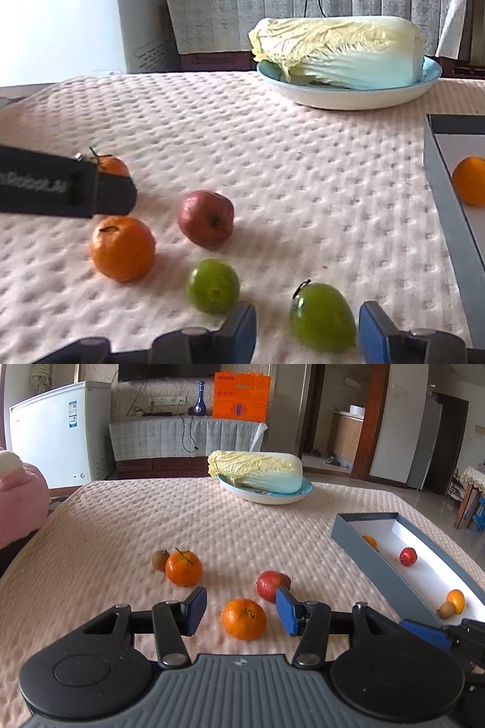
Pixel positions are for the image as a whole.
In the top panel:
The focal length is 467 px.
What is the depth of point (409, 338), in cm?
9.7
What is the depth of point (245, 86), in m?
0.536
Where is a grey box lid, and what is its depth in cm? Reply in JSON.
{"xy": [463, 228], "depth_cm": 21.8}
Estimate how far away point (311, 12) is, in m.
1.714
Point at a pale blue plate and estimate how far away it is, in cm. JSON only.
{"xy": [350, 99], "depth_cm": 43.0}
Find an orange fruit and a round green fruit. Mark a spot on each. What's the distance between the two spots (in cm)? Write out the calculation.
Orange fruit: pixel (476, 182), depth ≈ 28.6 cm
Round green fruit: pixel (212, 285), depth ≈ 21.6 cm
Difference across the image ≈ 16.2 cm
Depth difference = 28.6 − 21.6 = 7.0 cm
Distance = √(difference across the image² + depth difference²) = √(16.2² + 7.0²) = 17.6 cm
